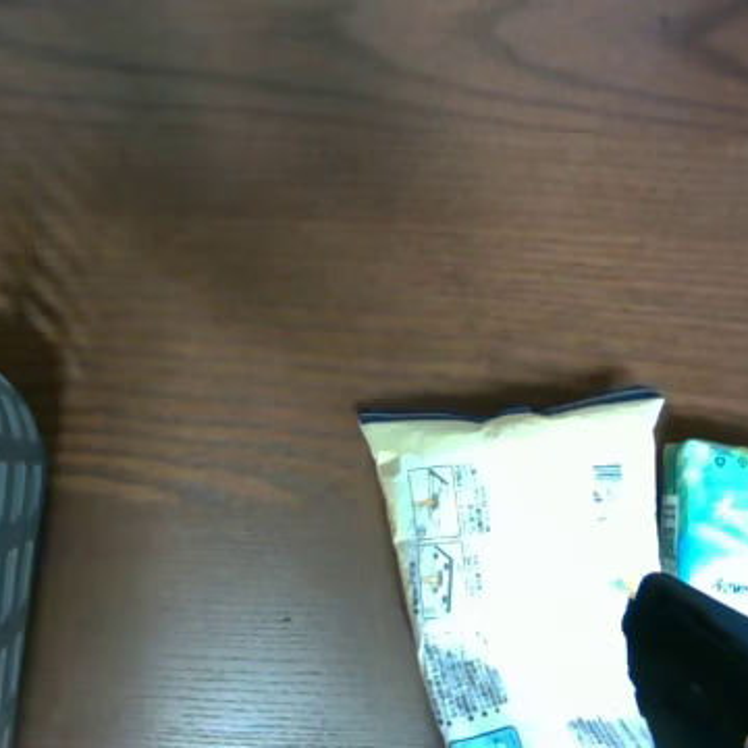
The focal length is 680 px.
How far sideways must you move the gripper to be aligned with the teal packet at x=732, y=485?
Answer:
Right by 194 mm.
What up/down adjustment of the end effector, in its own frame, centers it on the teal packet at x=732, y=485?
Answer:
Down by 103 mm.
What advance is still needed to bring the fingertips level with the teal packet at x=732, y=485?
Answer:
Roughly 176 mm.
